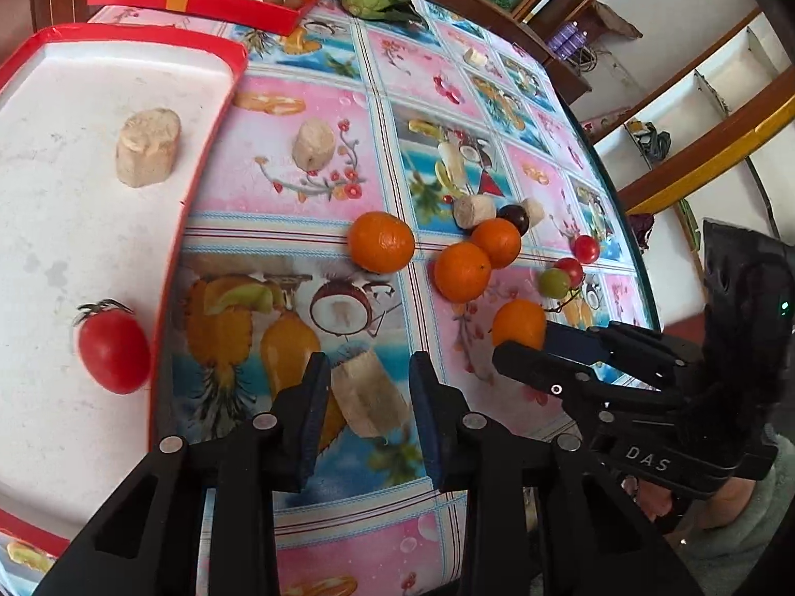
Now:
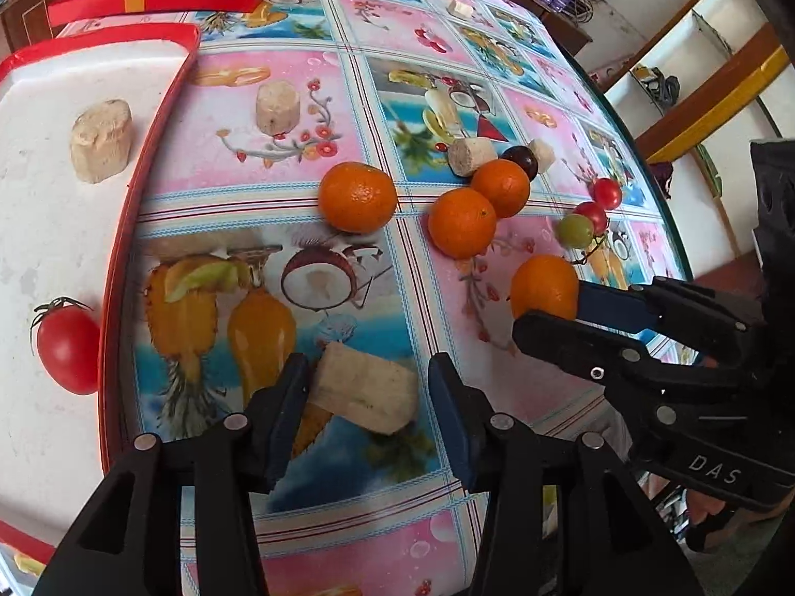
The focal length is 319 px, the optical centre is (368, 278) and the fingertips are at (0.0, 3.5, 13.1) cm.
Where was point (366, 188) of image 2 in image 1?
[393, 238]
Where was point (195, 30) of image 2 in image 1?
[243, 52]
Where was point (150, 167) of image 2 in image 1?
[197, 184]
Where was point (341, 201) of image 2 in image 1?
[371, 248]
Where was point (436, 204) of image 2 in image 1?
[442, 254]
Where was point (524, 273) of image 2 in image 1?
[504, 312]
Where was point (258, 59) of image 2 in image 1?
[294, 89]
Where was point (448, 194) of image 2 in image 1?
[454, 248]
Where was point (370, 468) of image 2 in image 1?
[371, 472]
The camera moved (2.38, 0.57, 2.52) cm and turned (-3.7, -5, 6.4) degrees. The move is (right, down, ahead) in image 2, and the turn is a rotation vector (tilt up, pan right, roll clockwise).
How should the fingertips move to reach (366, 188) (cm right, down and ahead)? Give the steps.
In image 1: (393, 238)
Lens distortion: small
Without the rotation = (393, 238) rotated by (3.7, 5, -6.4) degrees = (416, 212)
Disparity in x = 416 - 366 = 50 px
Pixels from centre = 416 - 368 = 48 px
Depth = (focal length * move right - pixels from centre * move ahead) / disparity = (319 * 2.38 - 48 * 2.52) / 50 = (759.22 - 120.96) / 50 = 638.26 / 50 = 12.8 cm
Right of the camera = (x - centre x) * depth / focal length = (366 - 368) * 12.8 / 319 = -0.1 cm
Down from the camera = (y - centre y) * depth / focal length = (188 - 278) * 12.8 / 319 = -3.6 cm
Offset = (right, down, depth) - fingertips = (-0.1, -3.6, 12.8) - (0.0, 3.5, 13.1) = (-0.1, -7.1, -0.3) cm
Between the fingers? no
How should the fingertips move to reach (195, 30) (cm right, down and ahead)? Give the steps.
In image 1: (243, 52)
Lens distortion: too large to triangulate
Depth ~ 13.5 cm
Right of the camera ~ -11.1 cm
Down from the camera ~ -15.9 cm
Offset = (right, down, depth) - fingertips = (-11.1, -15.9, 13.5) - (0.0, 3.5, 13.1) = (-11.1, -19.4, 0.4) cm
Between the fingers? no
